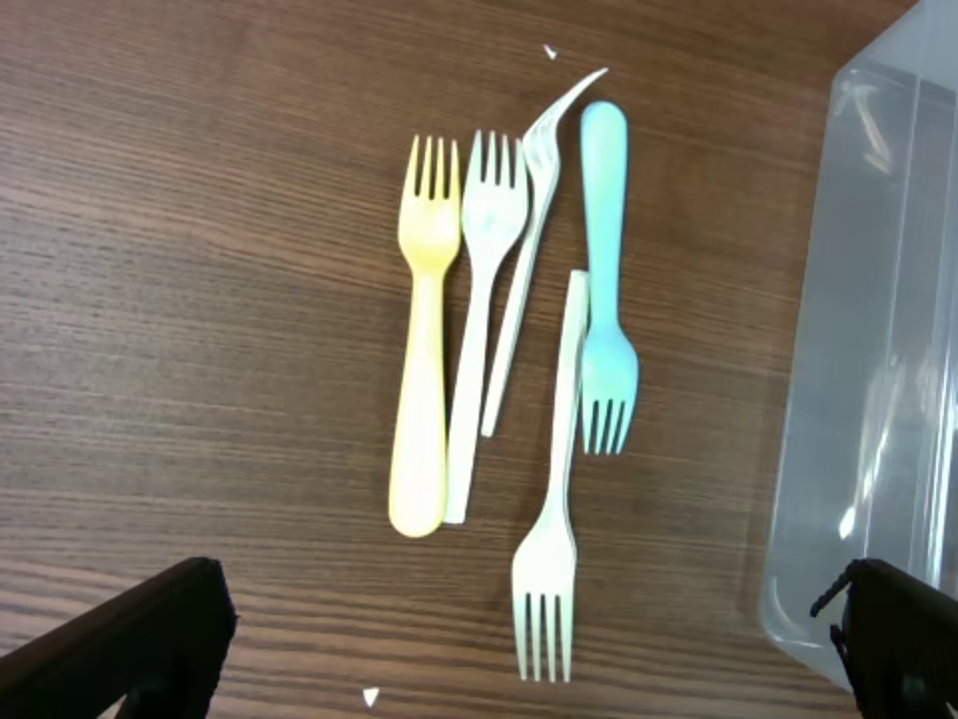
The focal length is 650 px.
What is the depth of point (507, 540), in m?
0.266
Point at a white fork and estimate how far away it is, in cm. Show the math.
Position in the image: (495, 192)
Opposite edges: (463, 520), (502, 138)
Size in pixels = √((502 − 463)² + (520 − 138)²) = 384 px
Physical size ≈ 16.4 cm
Depth = focal length × physical size / size in pixels = 650 × 16.4 / 384 = 27.8 cm
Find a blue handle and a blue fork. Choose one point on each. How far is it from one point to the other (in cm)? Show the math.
Blue handle: pixel (603, 138), depth ≈ 29.1 cm
Blue fork: pixel (611, 368), depth ≈ 27.4 cm
Offset in the image plane ≈ 10.3 cm
Depth offset = 29.1 − 27.4 = 1.7 cm
Straight-line distance = √(offset in the image plane² + depth offset²) = √(10.3² + 1.7²) = 10.4 cm
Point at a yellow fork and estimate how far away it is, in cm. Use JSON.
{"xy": [430, 206], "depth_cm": 26.8}
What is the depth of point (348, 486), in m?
0.252
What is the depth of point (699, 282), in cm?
30.3
